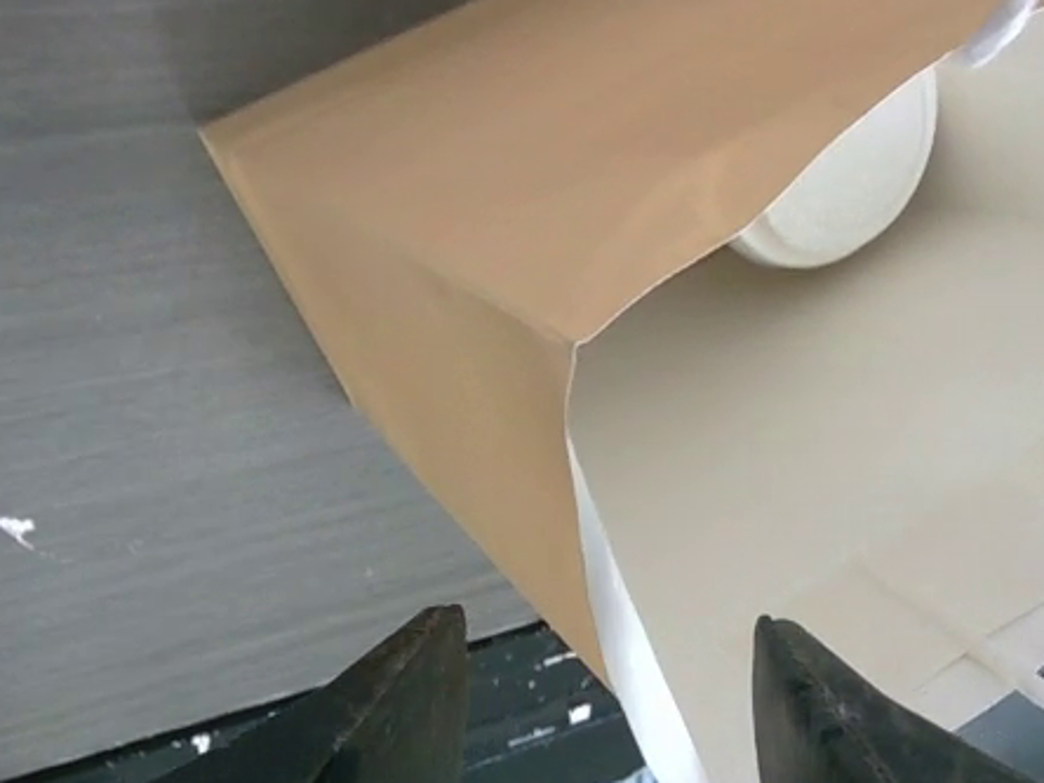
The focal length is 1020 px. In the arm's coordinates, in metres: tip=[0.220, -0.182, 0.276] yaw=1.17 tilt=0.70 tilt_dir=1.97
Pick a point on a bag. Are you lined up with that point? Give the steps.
Bag: at (904, 445)
Where the gripper would land, going straight down: (579, 609)
Error right in the picture ≈ 0.129 m
Error up in the picture ≈ -0.014 m (as if seen from straight overhead; perspective puts the point's pixel above the landing spot)
Picture right, in the arm's axes = (cos(yaw), sin(yaw)) = (cos(1.17), sin(1.17)) = (0.390, 0.921)
Picture up, in the arm's axes = (-sin(yaw), cos(yaw)) = (-0.921, 0.390)
Move = error right × picture right + error up × picture up = 0.129 × (0.390, 0.921) + (-0.014) × (-0.921, 0.390) = (0.063, 0.113) m
Target = tip + move = (0.220, -0.182) + (0.063, 0.113) = (0.283, -0.069) m
Length of the move = √(0.063² + 0.113²) = 0.129 m
Lined up (within 0.02 m)? 0.129 ≥ 0.02, so no
